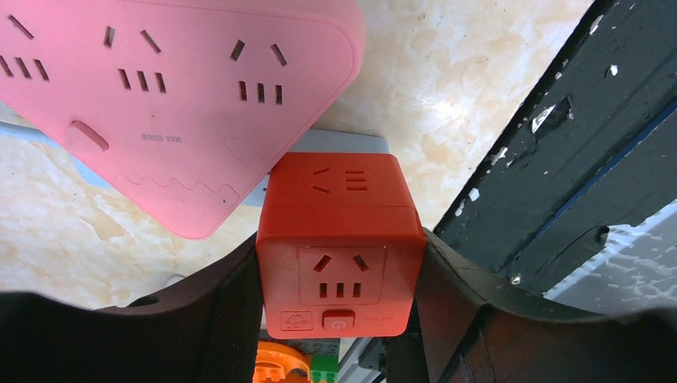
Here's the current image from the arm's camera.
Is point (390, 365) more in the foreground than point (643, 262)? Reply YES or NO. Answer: NO
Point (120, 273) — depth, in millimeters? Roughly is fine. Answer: Roughly 318 mm
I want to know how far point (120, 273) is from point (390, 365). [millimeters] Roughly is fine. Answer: Roughly 267 mm
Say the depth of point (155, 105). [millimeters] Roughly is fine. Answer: Roughly 128 mm
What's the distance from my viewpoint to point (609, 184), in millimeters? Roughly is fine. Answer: Roughly 204 mm
